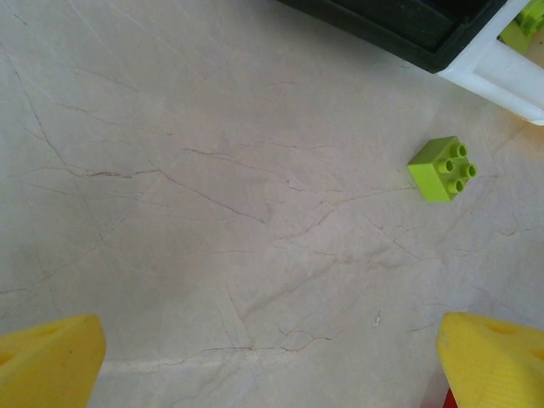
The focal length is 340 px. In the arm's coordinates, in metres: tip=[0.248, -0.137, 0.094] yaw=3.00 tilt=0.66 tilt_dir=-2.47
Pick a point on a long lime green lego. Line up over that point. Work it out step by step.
Long lime green lego: at (440, 169)
Going straight down, the gripper lands at: (193, 279)
Error right in the image ≈ 0.149 m
Error up in the image ≈ 0.058 m
Image right, in the arm's axes = (cos(yaw), sin(yaw)) = (cos(3.00), sin(3.00)) = (-0.990, 0.141)
Image up, in the arm's axes = (-sin(yaw), cos(yaw)) = (-0.141, -0.990)
Move = error right × image right + error up × image up = 0.149 × (-0.990, 0.141) + 0.058 × (-0.141, -0.990) = (-0.156, -0.036) m
New position = tip + move = (0.248, -0.137) + (-0.156, -0.036) = (0.092, -0.173) m
Distance to move = √((-0.156)² + (-0.036)²) = 0.160 m
Lined up to begin with (within 0.02 m)? 0.160 ≥ 0.02, so no
